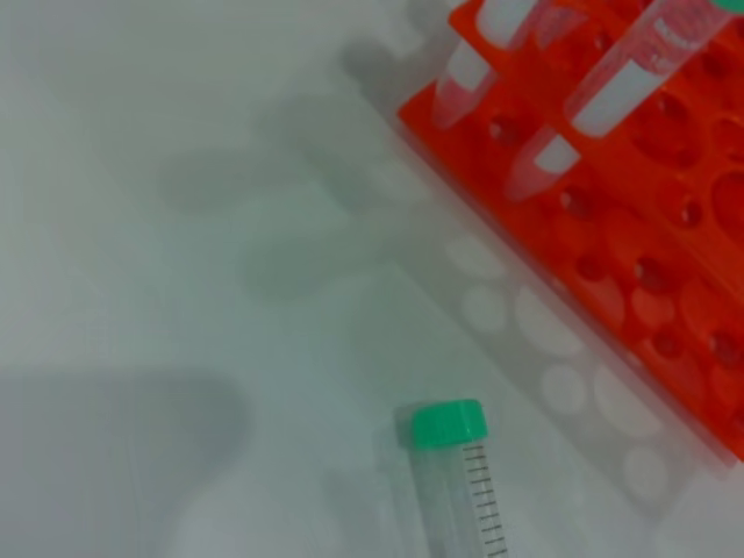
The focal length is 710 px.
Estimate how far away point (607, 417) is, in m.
0.230
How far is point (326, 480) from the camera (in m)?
0.194
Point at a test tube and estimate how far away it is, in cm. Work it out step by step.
Pixel: (463, 526)
Opposite edges: (416, 489), (492, 477)
Span in pixels = sqrt((492 - 416)^2 + (489 - 477)^2) = 77 px
True span: about 2.2 cm
Distance from the camera = focal length * true span / span in pixels = 710 * 2.2 / 77 = 20.3 cm
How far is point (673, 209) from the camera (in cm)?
20.0
